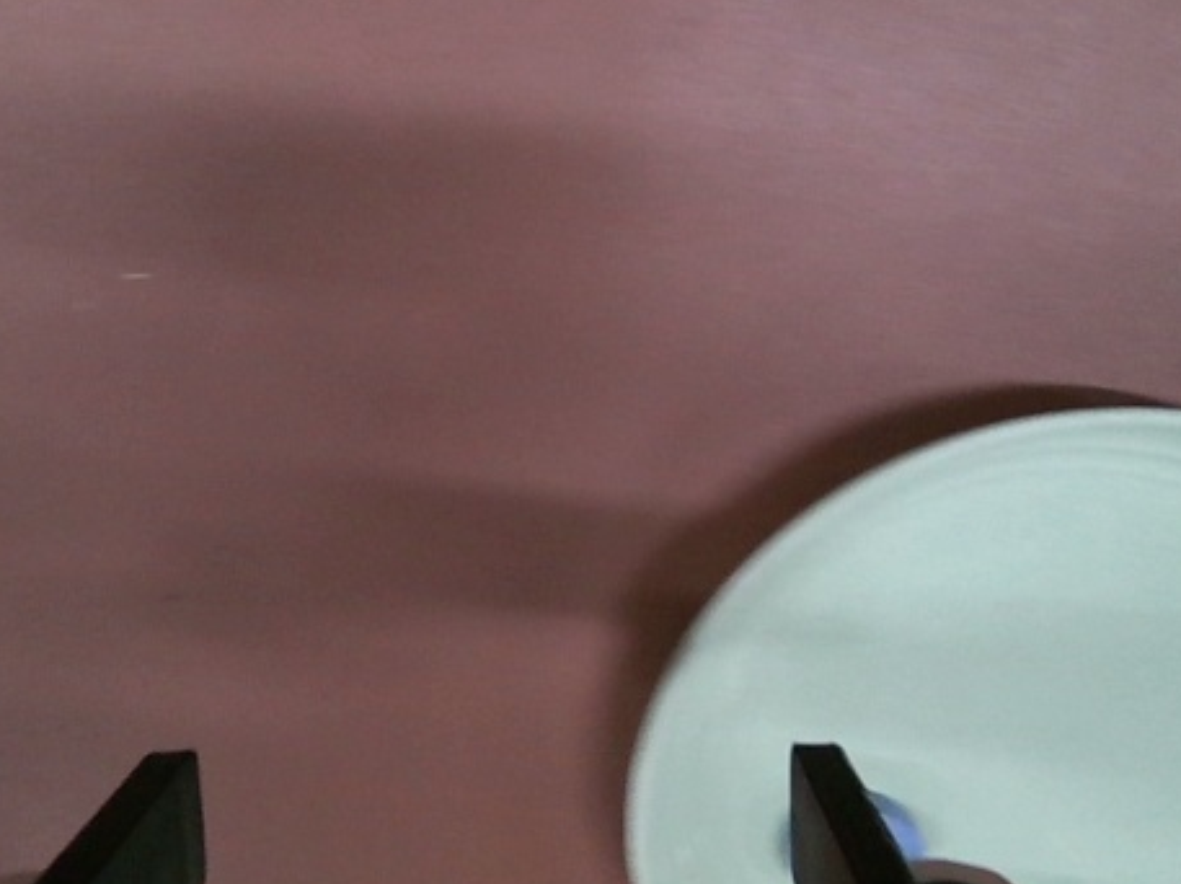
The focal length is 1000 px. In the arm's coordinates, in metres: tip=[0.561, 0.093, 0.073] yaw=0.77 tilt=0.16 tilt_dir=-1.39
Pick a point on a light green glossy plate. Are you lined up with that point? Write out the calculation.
Light green glossy plate: pixel (1073, 655)
Spot straight below the gripper: (541, 569)
Error right in the picture ≈ 0.125 m
Error up in the picture ≈ -0.019 m
Picture right, in the arm's axes = (cos(yaw), sin(yaw)) = (cos(0.77), sin(0.77)) = (0.718, 0.696)
Picture up, in the arm's axes = (-sin(yaw), cos(yaw)) = (-0.696, 0.718)
Move = error right · picture right + error up · picture up = 0.125 · (0.718, 0.696) + (-0.019) · (-0.696, 0.718) = (0.103, 0.073) m
New position = tip + move = (0.561, 0.093) + (0.103, 0.073) = (0.664, 0.166) m
Length of the move = √(0.103² + 0.073²) = 0.126 m
Lined up (within 0.02 m)? 0.126 ≥ 0.02, so no
